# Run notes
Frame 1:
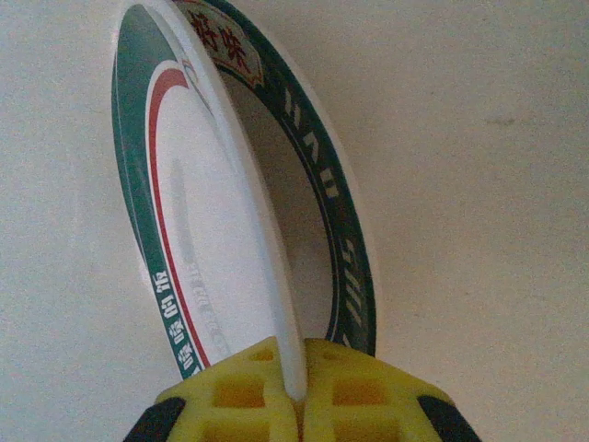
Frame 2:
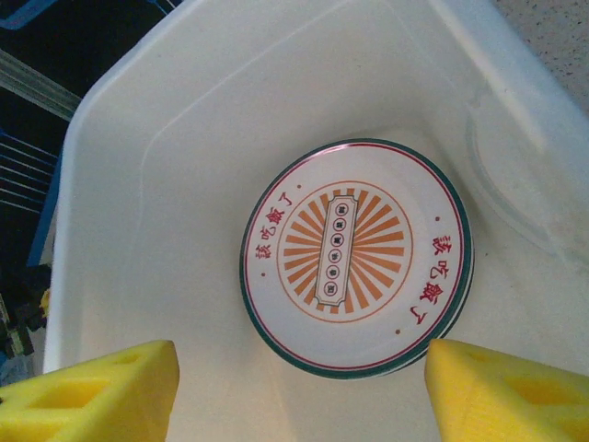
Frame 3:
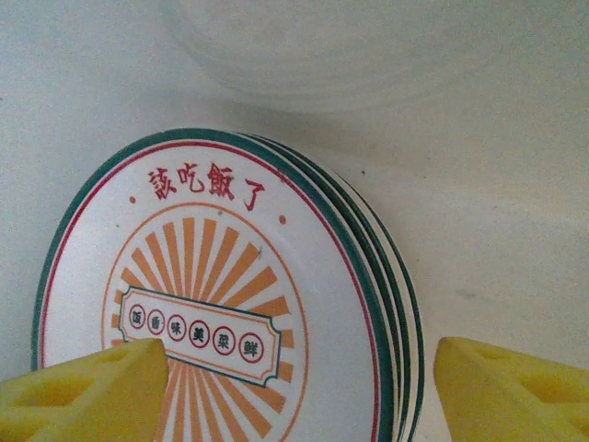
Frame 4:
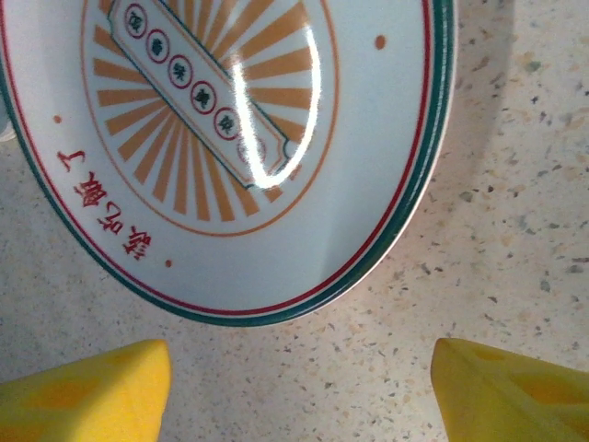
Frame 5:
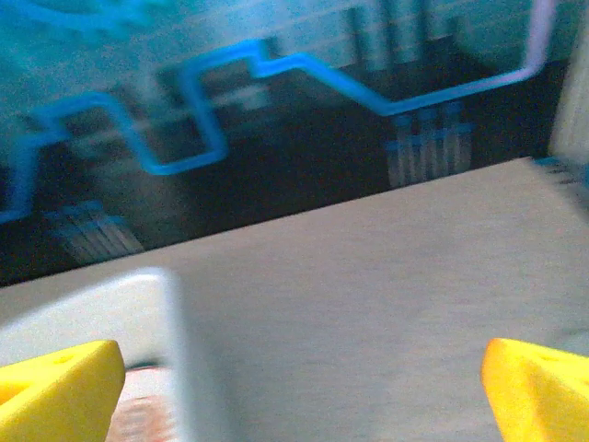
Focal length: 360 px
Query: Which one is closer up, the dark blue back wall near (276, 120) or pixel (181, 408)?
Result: pixel (181, 408)
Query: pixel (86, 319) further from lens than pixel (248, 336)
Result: no
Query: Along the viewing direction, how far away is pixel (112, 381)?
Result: 9.0 cm
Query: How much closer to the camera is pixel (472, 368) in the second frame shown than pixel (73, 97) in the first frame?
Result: 15.8 cm
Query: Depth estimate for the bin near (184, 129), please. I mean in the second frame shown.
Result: 26.9 cm
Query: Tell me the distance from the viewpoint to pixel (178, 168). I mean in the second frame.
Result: 28.1 cm
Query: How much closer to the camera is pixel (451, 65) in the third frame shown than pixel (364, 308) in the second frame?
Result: 11.0 cm
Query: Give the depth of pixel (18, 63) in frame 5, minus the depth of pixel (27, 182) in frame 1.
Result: 21.1 cm
